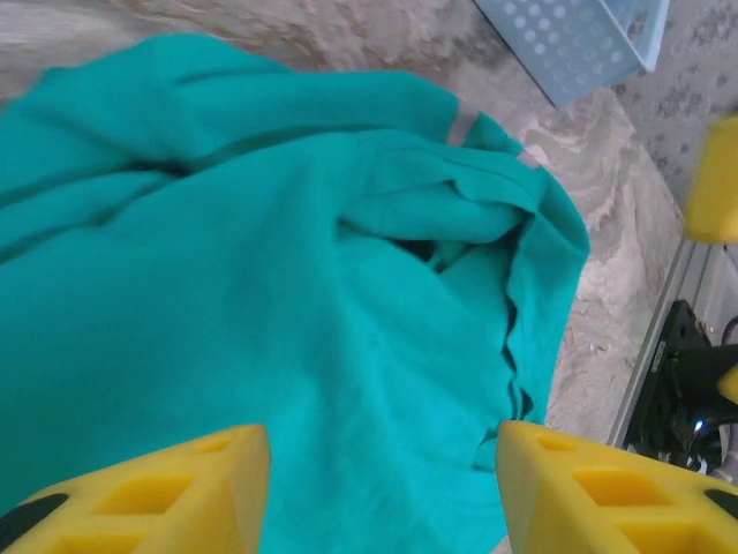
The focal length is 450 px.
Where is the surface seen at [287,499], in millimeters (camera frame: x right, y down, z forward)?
(-29, 74, 151)

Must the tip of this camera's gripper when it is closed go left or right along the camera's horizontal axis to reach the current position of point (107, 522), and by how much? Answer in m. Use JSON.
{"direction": "left", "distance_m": 0.036}

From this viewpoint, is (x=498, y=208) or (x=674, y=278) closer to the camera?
(x=498, y=208)

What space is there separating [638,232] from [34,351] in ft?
1.686

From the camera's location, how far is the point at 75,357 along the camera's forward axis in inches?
4.81

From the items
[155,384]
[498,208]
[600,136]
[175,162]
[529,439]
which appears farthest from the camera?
[600,136]

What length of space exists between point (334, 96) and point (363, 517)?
15.8cm

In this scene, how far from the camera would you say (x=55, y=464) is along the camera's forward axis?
0.401 feet

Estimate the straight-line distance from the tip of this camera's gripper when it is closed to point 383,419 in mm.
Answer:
62

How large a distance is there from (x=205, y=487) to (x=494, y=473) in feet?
0.546

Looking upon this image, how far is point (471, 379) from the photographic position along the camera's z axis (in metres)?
0.197

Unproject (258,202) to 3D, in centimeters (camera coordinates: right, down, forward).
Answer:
(-3.7, -2.4, 14.3)

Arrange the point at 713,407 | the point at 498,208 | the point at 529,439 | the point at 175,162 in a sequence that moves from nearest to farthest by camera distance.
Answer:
the point at 529,439 → the point at 175,162 → the point at 498,208 → the point at 713,407

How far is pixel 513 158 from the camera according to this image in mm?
225

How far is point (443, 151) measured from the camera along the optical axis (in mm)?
205

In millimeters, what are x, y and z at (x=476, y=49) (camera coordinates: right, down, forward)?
(87, -195, 384)

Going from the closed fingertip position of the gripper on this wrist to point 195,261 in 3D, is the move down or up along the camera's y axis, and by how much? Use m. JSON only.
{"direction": "up", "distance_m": 0.040}

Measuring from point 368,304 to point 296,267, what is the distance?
0.146ft

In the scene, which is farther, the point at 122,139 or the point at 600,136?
the point at 600,136

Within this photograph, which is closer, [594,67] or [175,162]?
[175,162]

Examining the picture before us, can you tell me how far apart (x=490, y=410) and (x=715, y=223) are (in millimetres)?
118

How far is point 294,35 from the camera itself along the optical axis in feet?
0.888

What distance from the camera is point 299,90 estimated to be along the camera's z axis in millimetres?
170

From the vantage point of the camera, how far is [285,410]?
0.146 metres

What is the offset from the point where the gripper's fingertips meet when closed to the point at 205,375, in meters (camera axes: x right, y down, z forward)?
(-0.053, -0.005, 0.045)

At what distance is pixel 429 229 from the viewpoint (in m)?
0.213

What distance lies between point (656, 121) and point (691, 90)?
0.050 m
